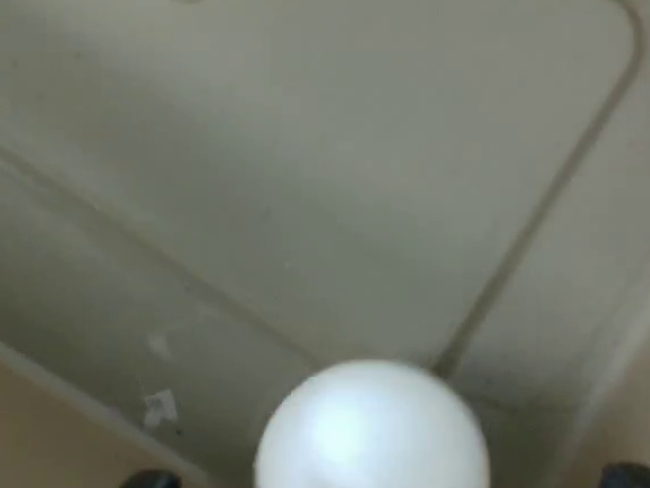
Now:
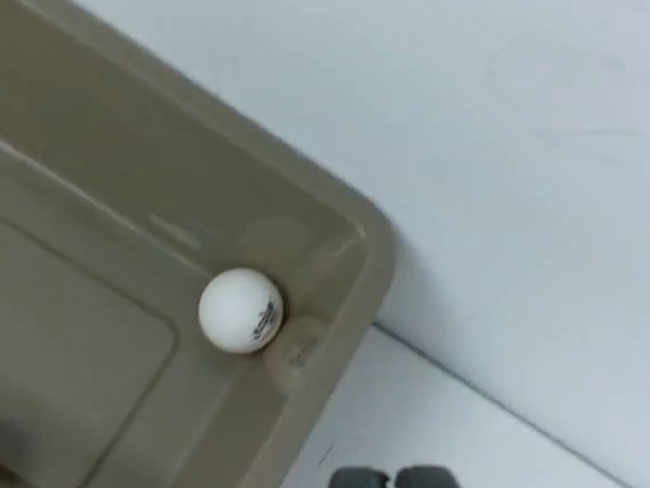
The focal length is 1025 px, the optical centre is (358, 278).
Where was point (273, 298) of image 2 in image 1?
out of view
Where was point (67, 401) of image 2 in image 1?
[403, 180]
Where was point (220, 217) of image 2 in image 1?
out of view
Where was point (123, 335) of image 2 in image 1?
[523, 31]
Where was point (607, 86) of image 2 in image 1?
out of view
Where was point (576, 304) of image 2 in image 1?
out of view
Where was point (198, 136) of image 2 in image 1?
out of view
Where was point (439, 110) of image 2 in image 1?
out of view
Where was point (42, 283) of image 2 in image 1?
out of view
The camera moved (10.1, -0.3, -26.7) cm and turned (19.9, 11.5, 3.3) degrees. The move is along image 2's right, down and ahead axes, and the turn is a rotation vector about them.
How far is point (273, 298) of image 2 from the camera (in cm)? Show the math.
Match in image 1: out of view, so can't triangulate
Depth by eye ≈ 48.2 cm
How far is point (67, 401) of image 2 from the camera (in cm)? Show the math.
Match in image 1: (403, 180)
Lens distortion: small
Without the rotation = (403, 180) rotated by (-19.9, -11.5, -3.3) degrees = (197, 548)
Parallax in y = 548 - 401 = 147 px
Pixels from centre = 548 - 278 = 270 px
Depth = (focal length × move down - pixels from centre × move ahead) / parallax = (1025 × (-0.3) - 270 × (-26.7)) / 147 = (-307.5 - (-7209)) / 147 = 6901.5 / 147 = 46.9 cm
